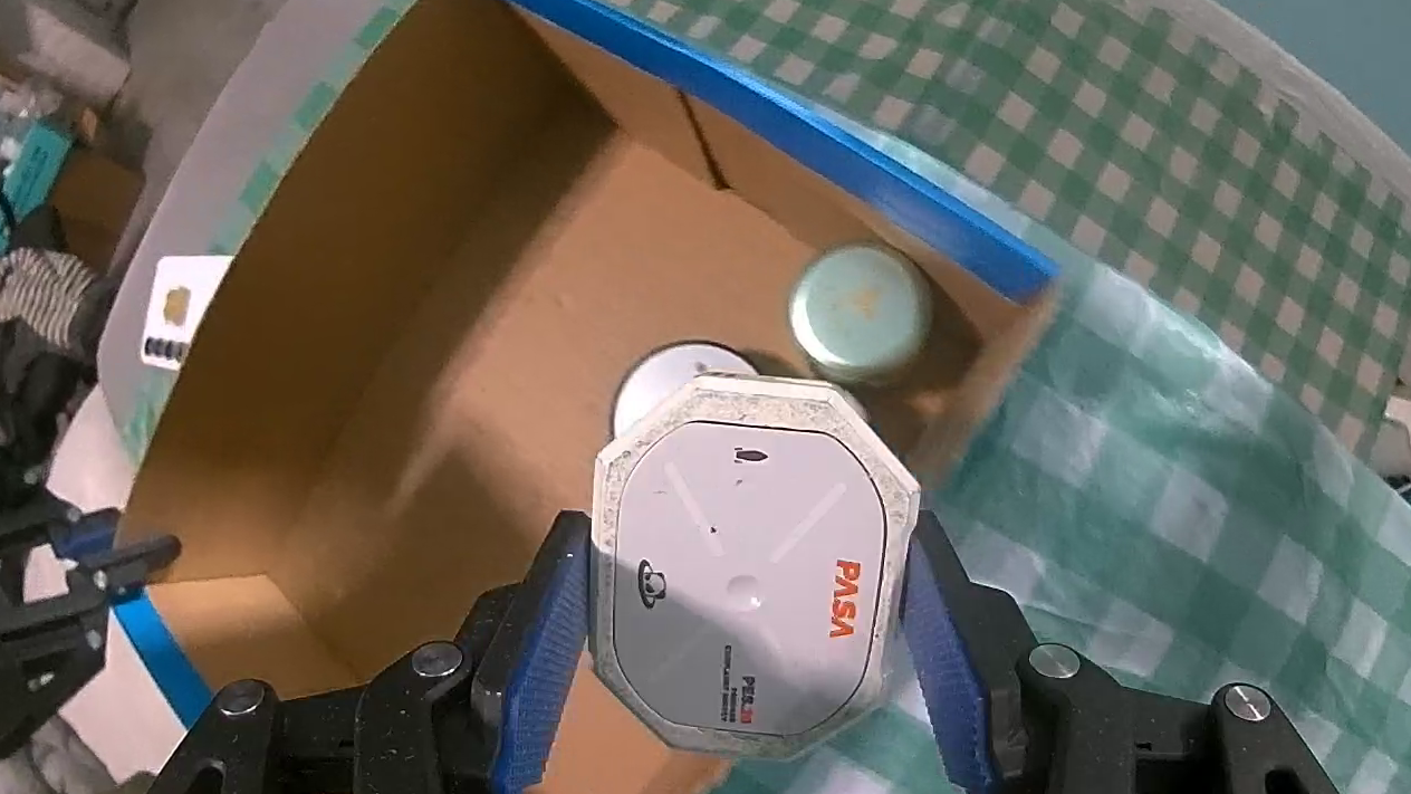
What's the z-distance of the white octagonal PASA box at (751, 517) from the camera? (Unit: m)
0.104 meters.
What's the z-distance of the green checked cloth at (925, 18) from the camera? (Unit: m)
0.643 meters.
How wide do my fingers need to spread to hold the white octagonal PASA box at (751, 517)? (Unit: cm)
4.9 centimeters.
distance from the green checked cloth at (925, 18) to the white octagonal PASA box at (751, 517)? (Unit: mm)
685 millimeters.
